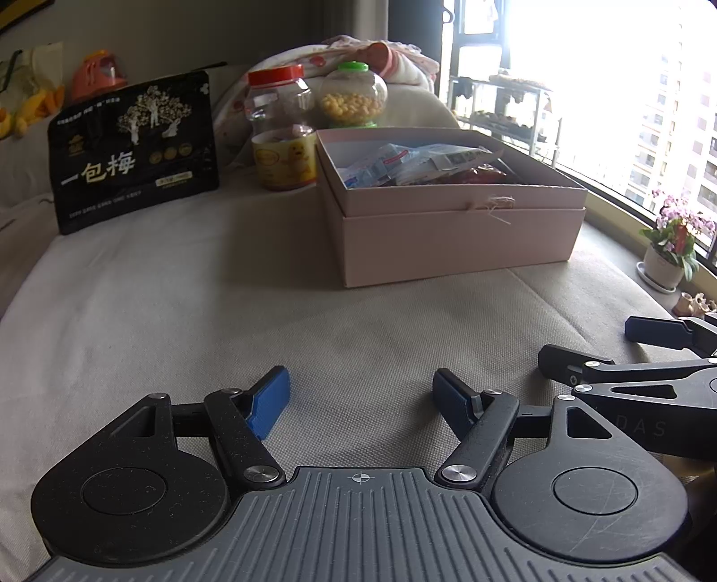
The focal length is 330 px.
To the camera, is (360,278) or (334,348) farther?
(360,278)

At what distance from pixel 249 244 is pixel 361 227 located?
4.77 inches

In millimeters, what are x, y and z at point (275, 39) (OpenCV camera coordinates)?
(-293, -893, 892)

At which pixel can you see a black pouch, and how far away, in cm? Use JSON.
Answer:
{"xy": [135, 150], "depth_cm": 31.5}

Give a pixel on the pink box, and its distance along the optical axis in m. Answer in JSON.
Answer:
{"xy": [453, 232], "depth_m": 0.210}

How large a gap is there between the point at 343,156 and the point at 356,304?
0.208 meters

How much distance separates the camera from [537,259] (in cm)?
24.1

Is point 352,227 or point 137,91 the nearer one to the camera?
point 352,227

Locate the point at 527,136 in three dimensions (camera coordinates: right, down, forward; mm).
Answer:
(1090, -1023, 1797)

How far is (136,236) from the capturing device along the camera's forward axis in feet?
0.949

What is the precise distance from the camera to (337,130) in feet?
1.083

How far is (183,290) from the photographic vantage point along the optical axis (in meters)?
0.219

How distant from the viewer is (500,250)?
0.228 m

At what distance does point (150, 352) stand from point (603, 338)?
0.951ft

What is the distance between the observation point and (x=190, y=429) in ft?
0.282

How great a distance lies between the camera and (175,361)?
6.59 inches

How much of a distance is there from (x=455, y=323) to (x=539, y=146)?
7.319 feet

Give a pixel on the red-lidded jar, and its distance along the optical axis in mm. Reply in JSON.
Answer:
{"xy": [280, 102], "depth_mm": 324}

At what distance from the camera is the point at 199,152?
351 millimetres

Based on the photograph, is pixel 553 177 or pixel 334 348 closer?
pixel 334 348
